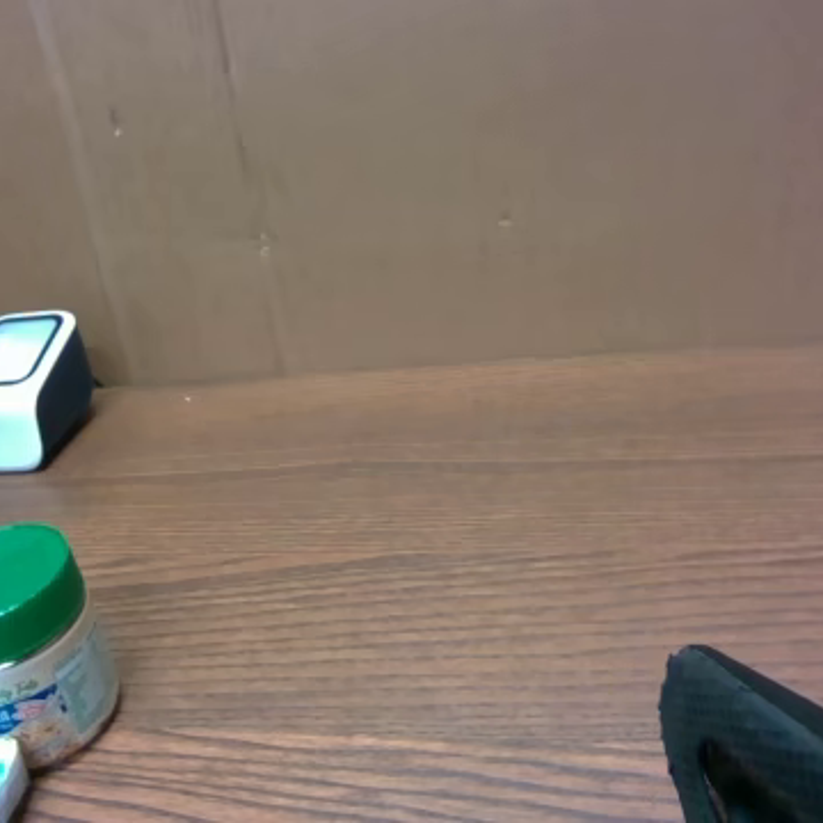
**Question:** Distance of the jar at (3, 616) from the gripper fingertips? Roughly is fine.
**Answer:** Distance is 0.22 m.

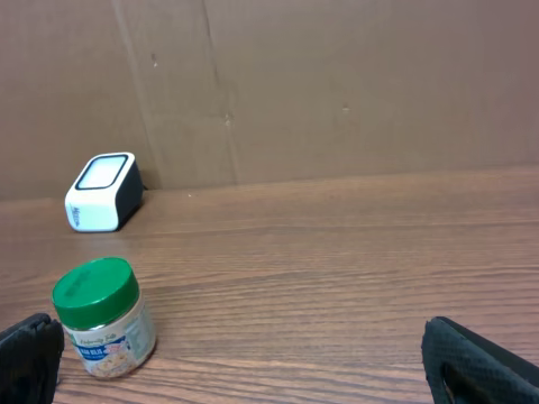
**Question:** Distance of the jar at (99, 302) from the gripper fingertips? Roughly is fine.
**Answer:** Distance is 0.22 m.

